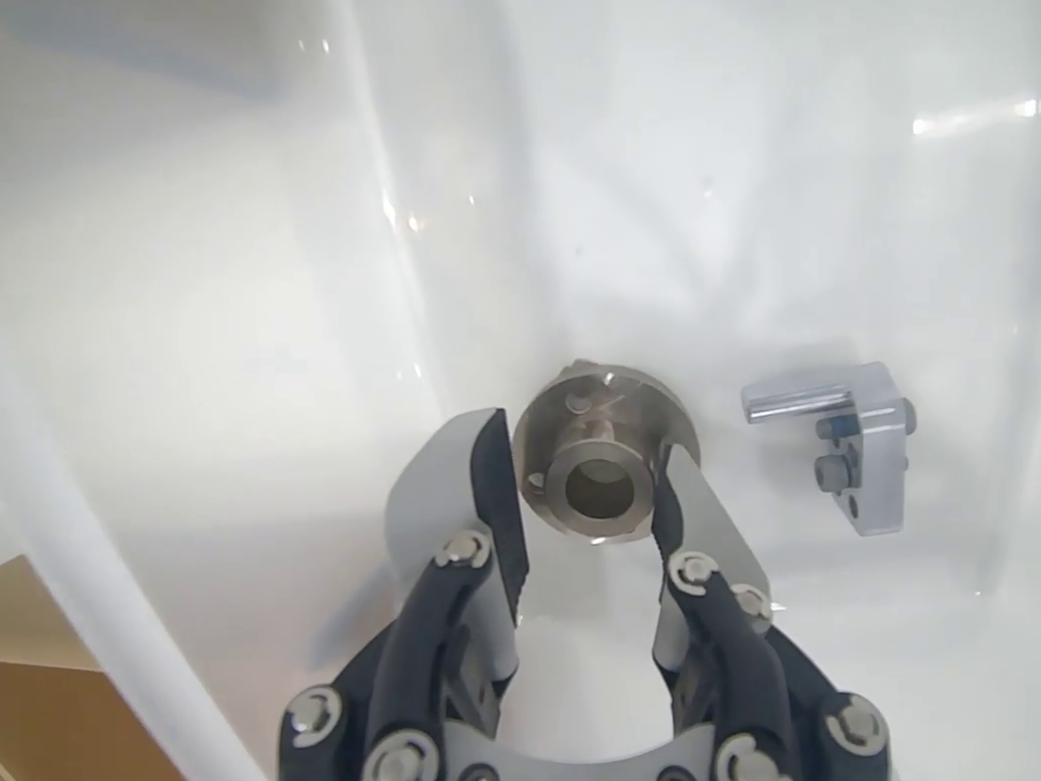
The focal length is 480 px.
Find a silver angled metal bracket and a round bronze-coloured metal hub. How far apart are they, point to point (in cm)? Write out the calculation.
Silver angled metal bracket: pixel (856, 456), depth ≈ 11.1 cm
Round bronze-coloured metal hub: pixel (602, 456), depth ≈ 12.0 cm
Gap across the image ≈ 5.9 cm
Depth gap = 12.0 - 11.1 = 0.9 cm
Distance = sqrt(gap across the image^2 + depth gap^2) = sqrt(5.9^2 + 0.9^2) = 6.0 cm
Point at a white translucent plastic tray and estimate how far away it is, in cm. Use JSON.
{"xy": [221, 324], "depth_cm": 8.1}
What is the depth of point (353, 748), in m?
0.071
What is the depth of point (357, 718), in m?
0.074
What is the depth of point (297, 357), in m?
0.097
